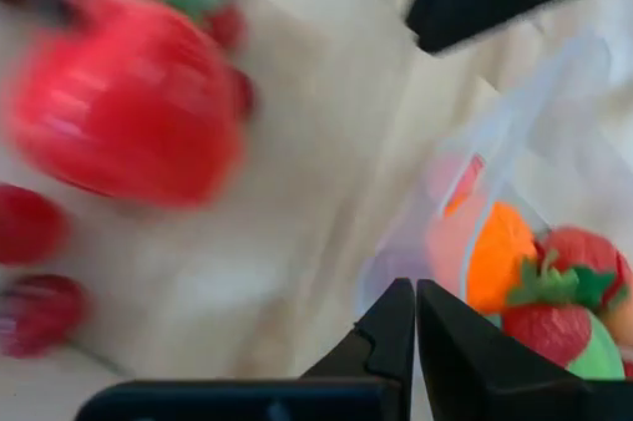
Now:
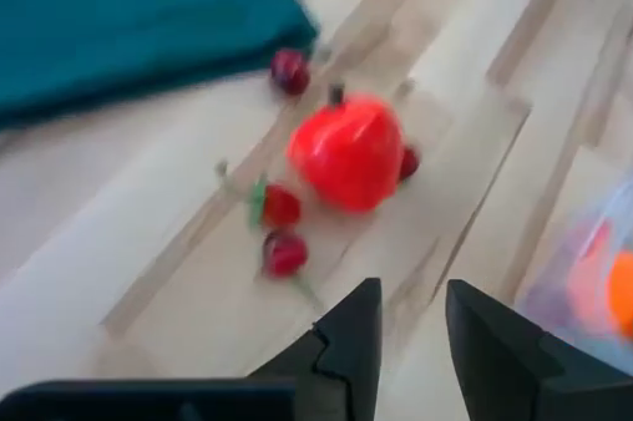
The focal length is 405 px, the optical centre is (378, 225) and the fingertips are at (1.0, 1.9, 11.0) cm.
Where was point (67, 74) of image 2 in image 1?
out of view
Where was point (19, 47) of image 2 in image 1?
out of view
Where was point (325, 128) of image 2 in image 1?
[71, 72]
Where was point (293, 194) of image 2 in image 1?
[49, 196]
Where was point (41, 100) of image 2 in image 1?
out of view
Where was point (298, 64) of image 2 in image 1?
out of view
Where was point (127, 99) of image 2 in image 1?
out of view
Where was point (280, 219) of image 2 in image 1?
[25, 252]
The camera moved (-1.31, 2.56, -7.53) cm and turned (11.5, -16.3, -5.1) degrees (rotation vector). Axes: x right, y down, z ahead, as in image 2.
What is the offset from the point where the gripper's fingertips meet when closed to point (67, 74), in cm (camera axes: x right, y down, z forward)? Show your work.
Same point in image 1: out of view, so can't triangulate
Depth by eye: about 20.3 cm
Right of the camera: about -15.8 cm
Down from the camera: about -7.7 cm
From the fingertips = (right, down, depth) - fingertips = (-15.8, -7.7, 20.3) - (1.0, 1.9, 11.0) = (-16.8, -9.6, 9.3) cm
If I closed now, would that point be between the fingertips? no
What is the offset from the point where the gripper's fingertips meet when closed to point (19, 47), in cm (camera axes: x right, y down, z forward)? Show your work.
Same point in image 1: out of view, so can't triangulate
Depth by eye: about 20.4 cm
Right of the camera: about -18.3 cm
Down from the camera: about -9.1 cm
From the fingertips = (right, down, depth) - fingertips = (-18.3, -9.1, 20.4) - (1.0, 1.9, 11.0) = (-19.3, -11.0, 9.4) cm
If I closed now, would that point be between the fingertips? no
